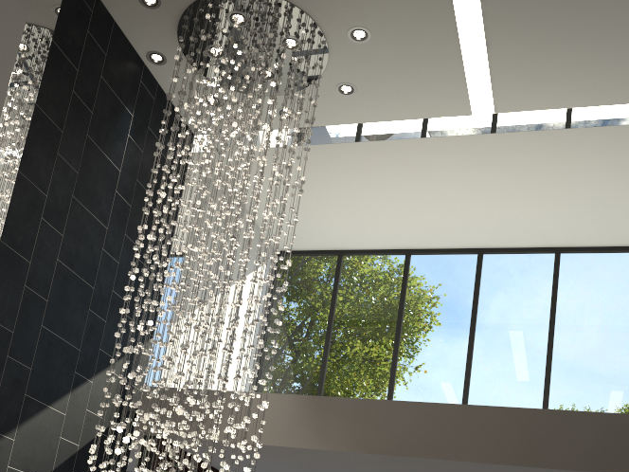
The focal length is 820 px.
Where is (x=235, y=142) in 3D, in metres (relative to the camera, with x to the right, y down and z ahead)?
(-0.65, -0.74, 6.95)

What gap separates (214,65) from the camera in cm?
776

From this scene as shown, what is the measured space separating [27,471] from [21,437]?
0.28 metres

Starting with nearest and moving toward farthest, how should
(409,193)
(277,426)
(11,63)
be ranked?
1. (11,63)
2. (277,426)
3. (409,193)

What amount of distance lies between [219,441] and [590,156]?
4407 millimetres

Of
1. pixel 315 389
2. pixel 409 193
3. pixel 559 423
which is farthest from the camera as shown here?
pixel 315 389

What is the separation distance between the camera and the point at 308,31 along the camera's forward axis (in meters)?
7.22

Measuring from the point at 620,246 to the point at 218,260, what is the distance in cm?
532

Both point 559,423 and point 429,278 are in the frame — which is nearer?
point 559,423

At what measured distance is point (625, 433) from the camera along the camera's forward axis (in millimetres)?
6488

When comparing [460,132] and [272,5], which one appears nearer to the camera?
[272,5]

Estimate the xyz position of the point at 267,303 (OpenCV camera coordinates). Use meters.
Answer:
(-0.35, 0.50, 6.10)

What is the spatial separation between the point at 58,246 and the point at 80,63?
59.2 inches

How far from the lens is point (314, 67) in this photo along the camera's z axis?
25.0ft

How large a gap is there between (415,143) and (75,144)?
3.36m

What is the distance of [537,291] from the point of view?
972cm

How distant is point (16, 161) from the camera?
6.01 metres

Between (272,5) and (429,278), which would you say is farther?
(429,278)

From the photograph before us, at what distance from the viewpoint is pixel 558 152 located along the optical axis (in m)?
8.27

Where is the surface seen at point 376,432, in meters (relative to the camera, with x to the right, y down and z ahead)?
(0.56, 1.70, 7.04)

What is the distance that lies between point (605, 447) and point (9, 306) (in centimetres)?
472

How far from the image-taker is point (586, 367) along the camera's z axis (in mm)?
9147

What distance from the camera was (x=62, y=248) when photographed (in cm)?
648
